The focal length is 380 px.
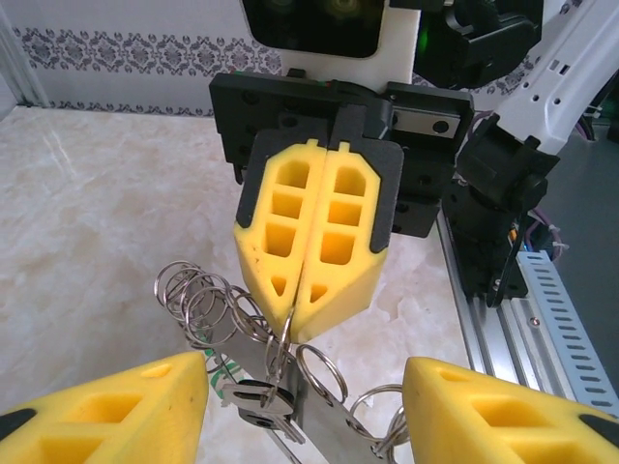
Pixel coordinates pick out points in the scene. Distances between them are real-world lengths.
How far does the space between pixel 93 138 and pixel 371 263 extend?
63.6 cm

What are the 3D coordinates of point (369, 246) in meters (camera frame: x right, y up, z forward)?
(0.021, -0.003, 0.118)

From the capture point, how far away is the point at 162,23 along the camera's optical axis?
629 millimetres

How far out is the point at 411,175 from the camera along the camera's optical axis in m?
0.162

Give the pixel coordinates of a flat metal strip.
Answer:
[334, 425]

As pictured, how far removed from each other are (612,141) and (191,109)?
75.5 cm

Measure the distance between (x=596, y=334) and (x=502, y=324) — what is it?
3.80 inches

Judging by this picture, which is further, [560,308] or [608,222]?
[608,222]

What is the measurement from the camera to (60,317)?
0.392 metres

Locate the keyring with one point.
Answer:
(282, 333)

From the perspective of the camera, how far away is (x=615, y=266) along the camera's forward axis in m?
0.458

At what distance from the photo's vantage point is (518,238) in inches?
16.30

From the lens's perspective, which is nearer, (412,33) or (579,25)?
(412,33)

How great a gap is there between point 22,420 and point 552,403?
9.1 centimetres

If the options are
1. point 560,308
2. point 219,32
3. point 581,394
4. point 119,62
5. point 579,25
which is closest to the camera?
point 579,25

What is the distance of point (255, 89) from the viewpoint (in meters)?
0.141

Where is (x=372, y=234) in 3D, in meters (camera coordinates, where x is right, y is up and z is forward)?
(0.022, 0.000, 0.119)

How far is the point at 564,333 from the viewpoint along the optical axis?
394 mm

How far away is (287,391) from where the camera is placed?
120 mm
